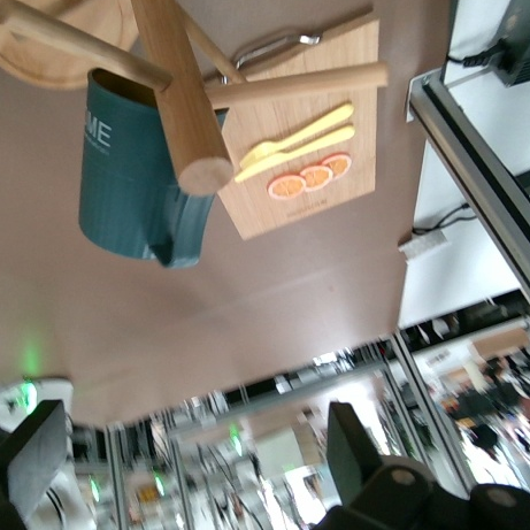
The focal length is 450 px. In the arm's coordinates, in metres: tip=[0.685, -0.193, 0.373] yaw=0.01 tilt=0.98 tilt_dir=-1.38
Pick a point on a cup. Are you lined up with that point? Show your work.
Cup: at (123, 185)
Where the gripper would land if lowered vertically: (135, 162)
Error right in the picture ≈ -0.010 m
Error up in the picture ≈ -0.013 m
Picture right, in the arm's axes = (cos(yaw), sin(yaw)) = (cos(0.01), sin(0.01)) = (1.000, 0.010)
Picture up, in the arm's axes = (-sin(yaw), cos(yaw)) = (-0.010, 1.000)
Move = error right * picture right + error up * picture up = -0.010 * (1.000, 0.010) + (-0.013) * (-0.010, 1.000) = (-0.010, -0.013) m
New position = tip + move = (0.685, -0.193) + (-0.010, -0.013) = (0.675, -0.206) m
Distance to move = sqrt((-0.010)^2 + (-0.013)^2) = 0.016 m
Lined up (within 0.02 m)? 0.016 < 0.02, so yes
